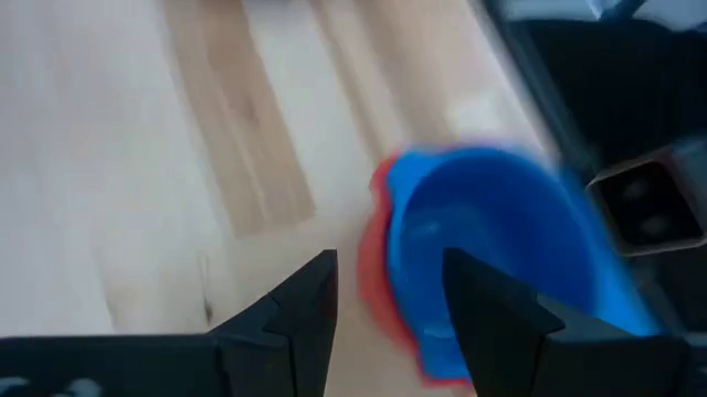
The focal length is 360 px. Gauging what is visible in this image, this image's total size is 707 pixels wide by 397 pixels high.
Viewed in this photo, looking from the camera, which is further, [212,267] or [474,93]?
[474,93]

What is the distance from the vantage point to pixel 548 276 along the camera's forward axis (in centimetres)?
14.9

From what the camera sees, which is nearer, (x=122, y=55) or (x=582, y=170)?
(x=122, y=55)

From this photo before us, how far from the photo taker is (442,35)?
209mm

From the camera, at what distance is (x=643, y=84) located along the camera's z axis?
0.239 m

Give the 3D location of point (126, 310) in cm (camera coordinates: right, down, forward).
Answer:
(-8.8, 4.1, 13.5)

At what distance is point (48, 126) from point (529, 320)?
0.187 metres

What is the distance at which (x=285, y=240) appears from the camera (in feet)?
0.513

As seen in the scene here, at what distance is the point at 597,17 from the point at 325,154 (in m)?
0.226

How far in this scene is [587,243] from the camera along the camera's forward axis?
138mm

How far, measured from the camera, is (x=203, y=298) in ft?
0.468

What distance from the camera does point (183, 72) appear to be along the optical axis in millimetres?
167

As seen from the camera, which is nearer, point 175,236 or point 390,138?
point 175,236

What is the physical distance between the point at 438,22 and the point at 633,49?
149 millimetres

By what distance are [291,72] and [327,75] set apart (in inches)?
0.73

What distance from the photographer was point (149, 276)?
0.141 metres

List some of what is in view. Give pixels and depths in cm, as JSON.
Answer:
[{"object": "blue measuring cup", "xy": [498, 243], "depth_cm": 16.4}]

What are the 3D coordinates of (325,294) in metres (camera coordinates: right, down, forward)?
(-0.007, 0.021, 0.082)
